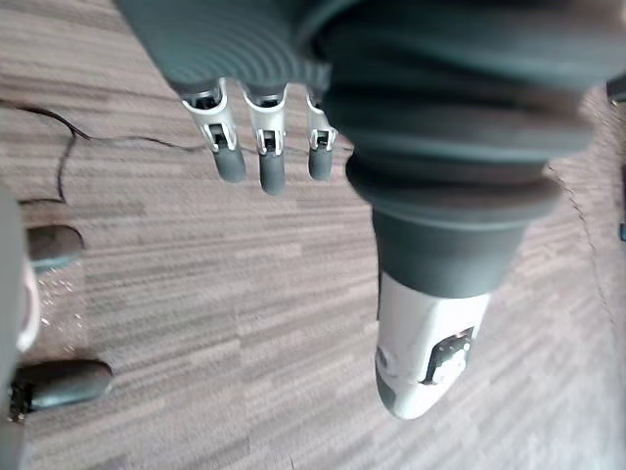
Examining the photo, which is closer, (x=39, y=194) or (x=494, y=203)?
(x=494, y=203)

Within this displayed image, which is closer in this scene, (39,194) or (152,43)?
(152,43)

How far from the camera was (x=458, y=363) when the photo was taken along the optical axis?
10.3 centimetres

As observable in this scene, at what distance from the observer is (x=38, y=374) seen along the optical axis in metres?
0.444

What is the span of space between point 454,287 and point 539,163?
32 mm

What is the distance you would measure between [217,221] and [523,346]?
1521 millimetres

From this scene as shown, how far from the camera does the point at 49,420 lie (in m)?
0.454

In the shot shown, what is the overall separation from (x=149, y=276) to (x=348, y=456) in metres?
0.677

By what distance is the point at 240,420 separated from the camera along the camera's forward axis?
0.621 metres

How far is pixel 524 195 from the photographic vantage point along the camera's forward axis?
0.198 ft

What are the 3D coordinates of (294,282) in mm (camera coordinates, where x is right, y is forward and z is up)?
(-63, 697, -91)

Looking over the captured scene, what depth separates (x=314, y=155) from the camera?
0.172 metres

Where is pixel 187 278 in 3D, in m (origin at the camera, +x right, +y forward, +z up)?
(-0.259, 0.572, -0.066)

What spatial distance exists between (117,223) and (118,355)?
22.8 cm

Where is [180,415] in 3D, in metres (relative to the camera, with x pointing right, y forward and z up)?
(-0.266, 0.561, -0.324)

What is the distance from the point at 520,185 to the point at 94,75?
655 mm

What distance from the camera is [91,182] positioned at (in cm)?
49.2

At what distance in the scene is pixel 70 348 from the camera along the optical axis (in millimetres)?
475

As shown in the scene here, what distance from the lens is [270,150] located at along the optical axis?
167 mm

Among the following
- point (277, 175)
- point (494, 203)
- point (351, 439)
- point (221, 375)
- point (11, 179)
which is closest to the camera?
point (494, 203)

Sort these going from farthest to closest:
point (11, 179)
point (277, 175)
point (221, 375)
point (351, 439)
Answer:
point (351, 439) > point (221, 375) > point (11, 179) > point (277, 175)

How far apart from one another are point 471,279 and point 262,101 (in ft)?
0.378

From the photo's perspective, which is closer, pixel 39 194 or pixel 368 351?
pixel 39 194
